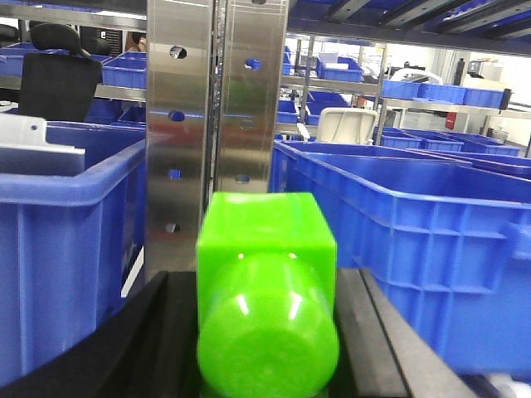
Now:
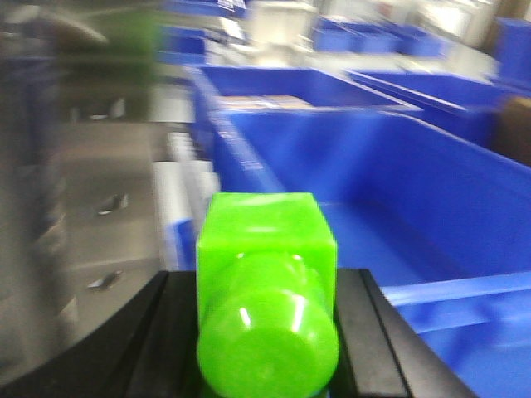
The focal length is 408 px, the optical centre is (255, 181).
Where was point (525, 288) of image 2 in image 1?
out of view
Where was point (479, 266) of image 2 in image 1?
out of view
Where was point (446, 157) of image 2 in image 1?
[498, 191]
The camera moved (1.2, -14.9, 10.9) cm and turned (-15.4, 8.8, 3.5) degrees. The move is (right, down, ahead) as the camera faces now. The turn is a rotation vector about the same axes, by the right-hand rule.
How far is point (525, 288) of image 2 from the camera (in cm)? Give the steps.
Match in image 1: out of view, so can't triangulate
Depth by eye ~ 25.2 cm
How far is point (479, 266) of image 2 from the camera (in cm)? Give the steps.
Match in image 1: out of view, so can't triangulate
Depth by eye ~ 50.9 cm
